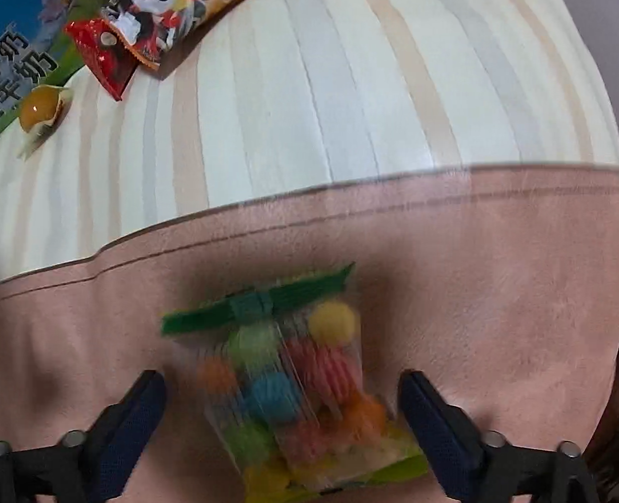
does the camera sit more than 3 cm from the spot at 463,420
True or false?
true
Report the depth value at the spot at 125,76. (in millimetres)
roughly 138 mm
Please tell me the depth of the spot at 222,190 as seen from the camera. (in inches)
roughly 4.5 in
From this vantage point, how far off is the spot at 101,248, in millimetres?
roughly 121 mm
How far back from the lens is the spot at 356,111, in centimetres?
roughly 11.4 cm
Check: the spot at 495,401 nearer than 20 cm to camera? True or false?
true
